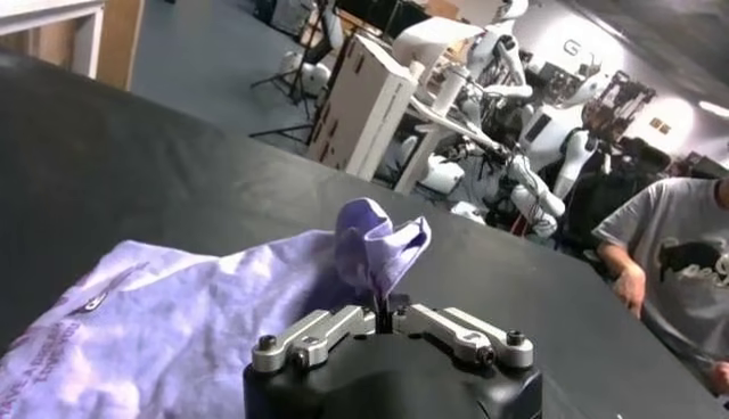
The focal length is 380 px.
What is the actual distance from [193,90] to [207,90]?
0.129 meters

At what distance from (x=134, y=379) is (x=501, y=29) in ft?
9.713

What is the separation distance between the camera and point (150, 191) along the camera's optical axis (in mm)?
383

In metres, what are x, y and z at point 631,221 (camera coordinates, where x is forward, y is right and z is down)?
(1.221, 0.876, 0.035)

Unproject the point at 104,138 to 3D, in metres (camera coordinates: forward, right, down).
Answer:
(0.416, -0.294, -0.081)

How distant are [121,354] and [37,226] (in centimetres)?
14.6

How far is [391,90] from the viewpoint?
1.264 m

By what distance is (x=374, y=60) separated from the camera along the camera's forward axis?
4.603 ft

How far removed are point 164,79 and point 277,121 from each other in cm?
79.6

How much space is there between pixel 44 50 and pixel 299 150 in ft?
4.465

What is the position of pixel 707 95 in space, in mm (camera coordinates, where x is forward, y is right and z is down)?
(5269, 4865, -1643)

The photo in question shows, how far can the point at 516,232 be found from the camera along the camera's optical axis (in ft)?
7.147

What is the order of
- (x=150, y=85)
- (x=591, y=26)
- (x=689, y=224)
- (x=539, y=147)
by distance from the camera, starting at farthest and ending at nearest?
1. (x=591, y=26)
2. (x=150, y=85)
3. (x=539, y=147)
4. (x=689, y=224)

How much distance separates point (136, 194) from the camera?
1.216 ft

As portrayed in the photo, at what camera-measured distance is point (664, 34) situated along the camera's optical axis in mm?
5452

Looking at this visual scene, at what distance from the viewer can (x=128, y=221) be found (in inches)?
13.33

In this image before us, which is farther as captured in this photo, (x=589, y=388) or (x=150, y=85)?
(x=150, y=85)

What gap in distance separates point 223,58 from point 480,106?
236.5cm

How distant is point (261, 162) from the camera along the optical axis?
0.531m

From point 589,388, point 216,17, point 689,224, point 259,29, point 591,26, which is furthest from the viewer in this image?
point 591,26

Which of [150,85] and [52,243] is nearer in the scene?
[52,243]

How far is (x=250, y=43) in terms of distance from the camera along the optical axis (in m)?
4.290
